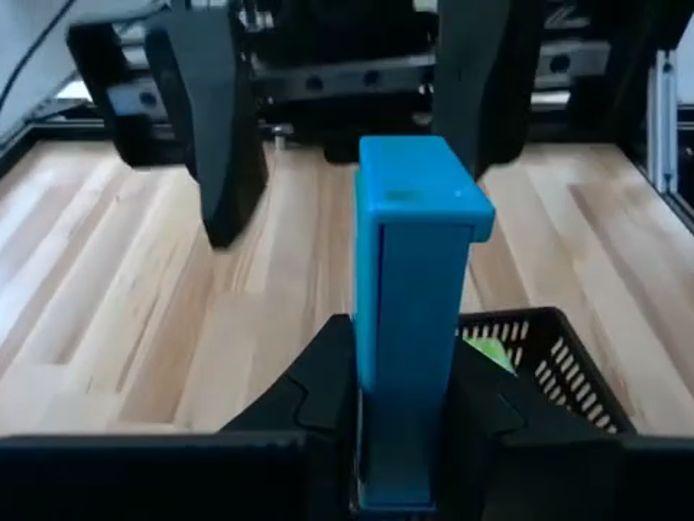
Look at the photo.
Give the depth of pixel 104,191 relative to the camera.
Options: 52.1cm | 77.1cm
52.1cm

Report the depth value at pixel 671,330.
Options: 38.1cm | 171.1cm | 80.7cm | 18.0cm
38.1cm

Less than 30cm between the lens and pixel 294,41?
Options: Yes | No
Yes

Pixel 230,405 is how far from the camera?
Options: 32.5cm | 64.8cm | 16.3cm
32.5cm

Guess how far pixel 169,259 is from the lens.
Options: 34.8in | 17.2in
17.2in

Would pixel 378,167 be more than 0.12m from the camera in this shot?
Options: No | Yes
No

